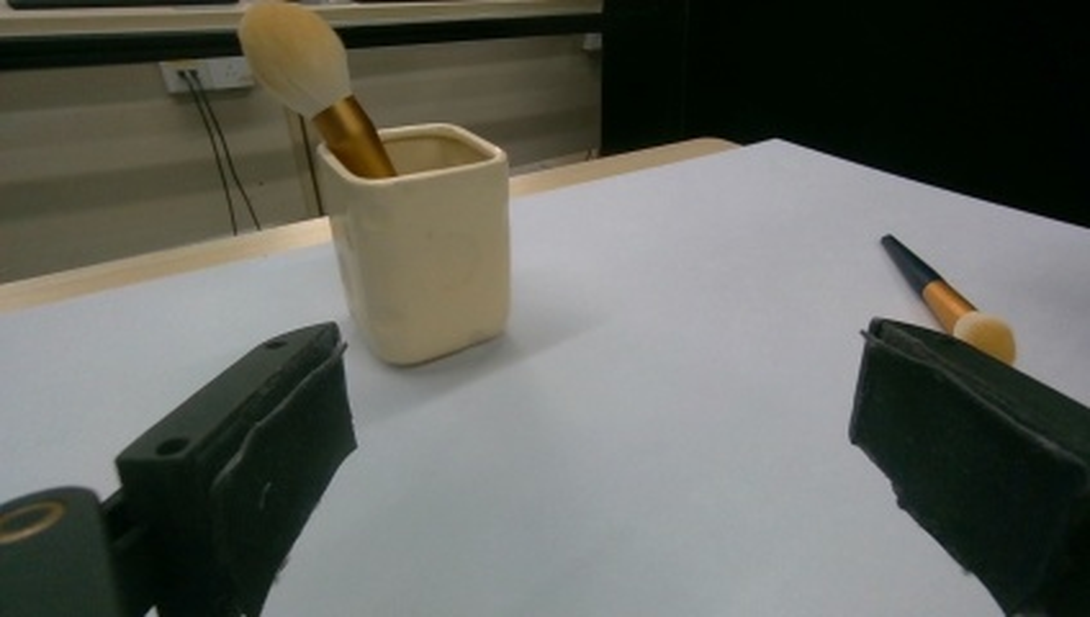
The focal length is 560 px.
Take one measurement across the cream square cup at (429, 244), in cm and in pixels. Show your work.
Real size ≈ 13.0 cm
Edges: (402, 128), (455, 351)
Size in pixels = √((455 − 402)² + (351 − 128)²) = 229 px
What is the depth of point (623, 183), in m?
0.554
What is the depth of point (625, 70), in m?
1.421
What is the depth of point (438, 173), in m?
0.257
